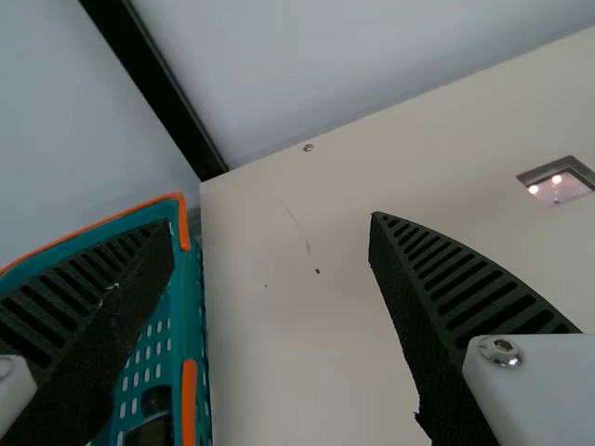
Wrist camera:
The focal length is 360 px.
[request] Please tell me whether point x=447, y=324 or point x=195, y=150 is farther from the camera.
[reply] point x=195, y=150
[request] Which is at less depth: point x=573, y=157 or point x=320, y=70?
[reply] point x=573, y=157
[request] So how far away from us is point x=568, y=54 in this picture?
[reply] 0.477m
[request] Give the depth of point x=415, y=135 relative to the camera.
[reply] 0.463m
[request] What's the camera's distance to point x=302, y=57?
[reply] 0.488m
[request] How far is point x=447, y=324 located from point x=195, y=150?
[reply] 0.468m
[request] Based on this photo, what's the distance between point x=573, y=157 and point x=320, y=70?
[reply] 0.321m
